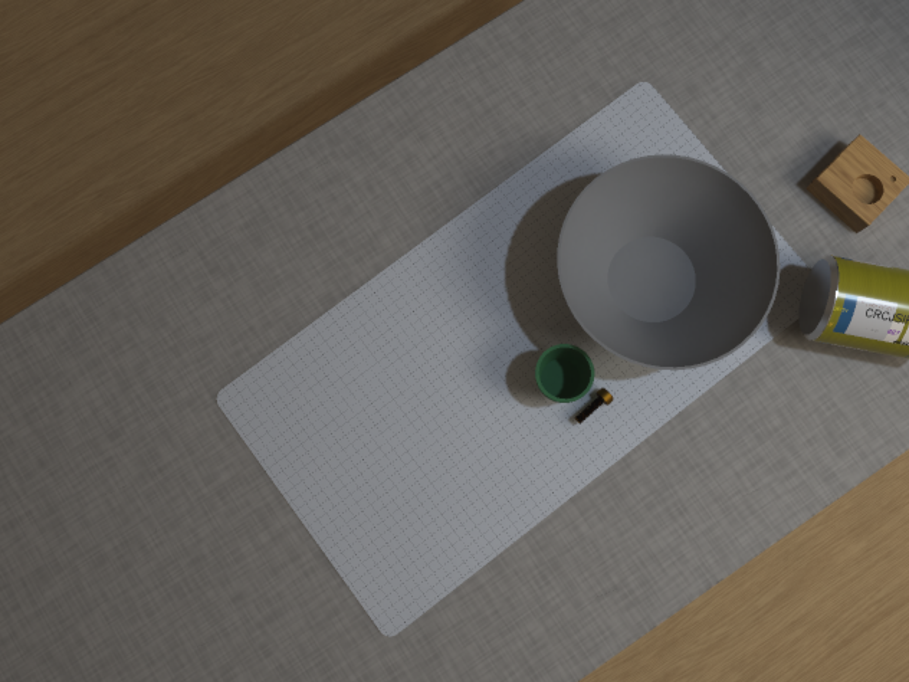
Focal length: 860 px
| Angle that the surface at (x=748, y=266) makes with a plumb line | 37° |
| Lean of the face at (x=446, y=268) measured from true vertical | 90° |
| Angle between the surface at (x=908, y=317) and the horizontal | 20° |
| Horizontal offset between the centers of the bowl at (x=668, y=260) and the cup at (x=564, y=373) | 123 millimeters |
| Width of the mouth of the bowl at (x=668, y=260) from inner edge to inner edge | 179 millimeters |
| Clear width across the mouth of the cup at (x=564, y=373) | 44 millimeters |
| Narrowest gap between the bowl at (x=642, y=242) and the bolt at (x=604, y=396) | 46 millimeters |
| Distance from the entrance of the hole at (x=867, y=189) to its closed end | 11 millimeters |
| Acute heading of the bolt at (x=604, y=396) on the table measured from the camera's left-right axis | 41° |
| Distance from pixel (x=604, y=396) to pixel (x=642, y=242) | 147 millimeters |
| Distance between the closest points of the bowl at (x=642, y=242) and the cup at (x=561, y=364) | 20 millimeters |
